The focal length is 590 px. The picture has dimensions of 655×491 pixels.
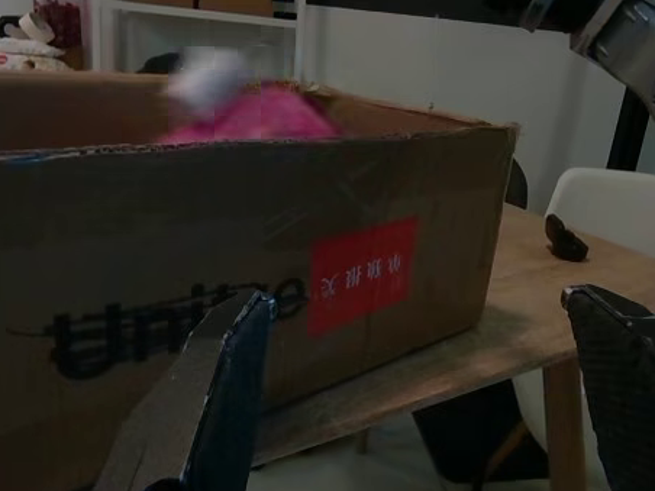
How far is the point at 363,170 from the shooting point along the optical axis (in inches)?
13.18

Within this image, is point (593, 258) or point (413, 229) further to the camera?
point (593, 258)

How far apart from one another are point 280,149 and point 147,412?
23.1 centimetres

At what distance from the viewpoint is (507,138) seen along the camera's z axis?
412mm

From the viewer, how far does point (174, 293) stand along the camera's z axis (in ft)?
0.946

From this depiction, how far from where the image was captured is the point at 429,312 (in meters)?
0.440

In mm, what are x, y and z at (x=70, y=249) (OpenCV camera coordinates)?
(-106, 2, 250)

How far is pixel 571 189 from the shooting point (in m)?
0.960

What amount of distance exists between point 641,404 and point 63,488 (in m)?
0.288

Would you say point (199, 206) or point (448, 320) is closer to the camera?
point (199, 206)

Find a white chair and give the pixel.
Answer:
(615, 210)

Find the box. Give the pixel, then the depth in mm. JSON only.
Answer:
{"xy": [180, 277], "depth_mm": 287}

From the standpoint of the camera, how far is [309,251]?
0.333 meters

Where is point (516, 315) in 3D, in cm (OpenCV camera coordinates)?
(17.2, 6.3, 52.8)

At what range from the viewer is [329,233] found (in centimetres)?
33.8

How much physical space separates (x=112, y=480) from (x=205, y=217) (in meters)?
0.223

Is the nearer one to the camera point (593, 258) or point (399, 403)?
point (399, 403)

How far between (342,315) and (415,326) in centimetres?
8.3

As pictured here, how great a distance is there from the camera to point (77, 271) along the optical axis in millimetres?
255
